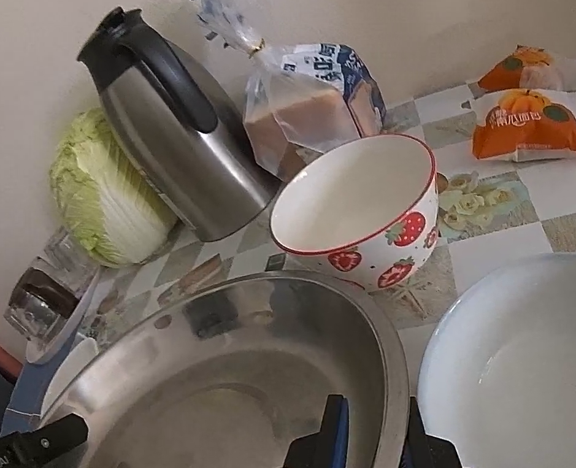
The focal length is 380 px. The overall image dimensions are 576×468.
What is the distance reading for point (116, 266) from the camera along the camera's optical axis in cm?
49.7

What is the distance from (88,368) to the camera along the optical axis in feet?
0.713

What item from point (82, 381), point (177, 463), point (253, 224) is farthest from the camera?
point (253, 224)

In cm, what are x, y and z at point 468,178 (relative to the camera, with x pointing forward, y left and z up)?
(27.7, -14.2, 5.0)

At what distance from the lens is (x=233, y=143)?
1.276 ft

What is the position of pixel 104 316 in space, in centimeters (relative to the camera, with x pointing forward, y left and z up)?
(47.1, 25.9, -10.0)

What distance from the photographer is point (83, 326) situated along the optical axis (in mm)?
496

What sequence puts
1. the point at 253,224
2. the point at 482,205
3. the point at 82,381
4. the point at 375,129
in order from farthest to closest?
the point at 253,224 → the point at 375,129 → the point at 482,205 → the point at 82,381

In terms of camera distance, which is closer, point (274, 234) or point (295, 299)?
point (295, 299)

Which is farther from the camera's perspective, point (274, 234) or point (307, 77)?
point (307, 77)

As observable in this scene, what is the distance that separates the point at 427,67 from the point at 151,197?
37.1 centimetres

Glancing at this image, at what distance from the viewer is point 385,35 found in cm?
39.6

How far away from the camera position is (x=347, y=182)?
0.284 metres

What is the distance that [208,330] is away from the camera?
226 millimetres

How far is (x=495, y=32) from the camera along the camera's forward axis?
14.10 inches

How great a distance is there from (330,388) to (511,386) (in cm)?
8.2

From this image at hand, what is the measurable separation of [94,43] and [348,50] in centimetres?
26.2

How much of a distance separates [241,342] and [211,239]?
230 millimetres

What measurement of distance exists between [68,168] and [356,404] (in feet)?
1.348

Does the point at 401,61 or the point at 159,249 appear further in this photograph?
the point at 159,249

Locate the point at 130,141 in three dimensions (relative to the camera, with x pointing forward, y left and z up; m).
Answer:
(0.371, 0.169, 0.103)

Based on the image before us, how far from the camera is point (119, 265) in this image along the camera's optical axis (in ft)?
1.637

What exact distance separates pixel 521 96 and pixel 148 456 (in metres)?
0.364
